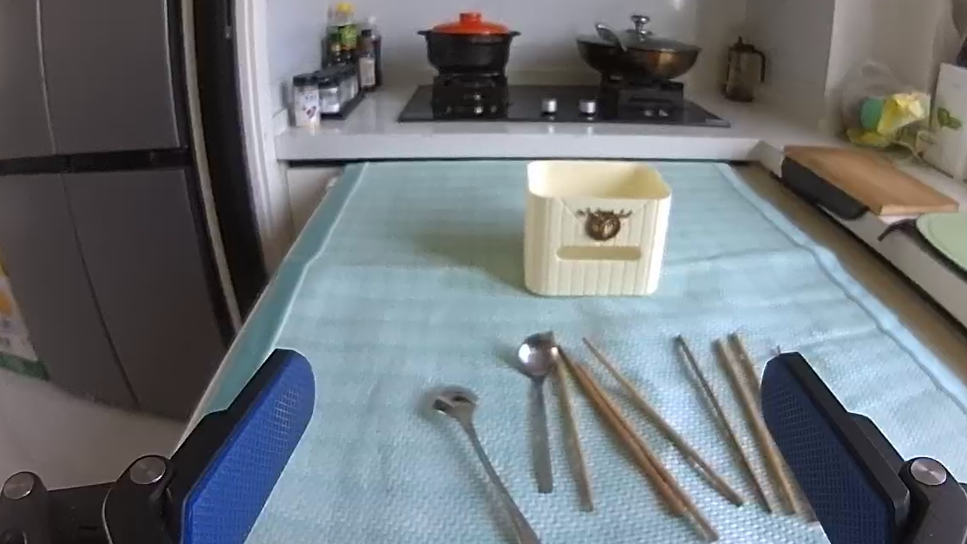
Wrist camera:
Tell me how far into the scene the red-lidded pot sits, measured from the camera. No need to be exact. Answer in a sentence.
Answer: It's roughly 1209 millimeters from the lens.
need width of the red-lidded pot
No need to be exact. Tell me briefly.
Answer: About 201 millimeters, judging by the image.
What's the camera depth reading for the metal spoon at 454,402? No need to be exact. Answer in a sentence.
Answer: The metal spoon at 454,402 sits about 450 millimeters away.
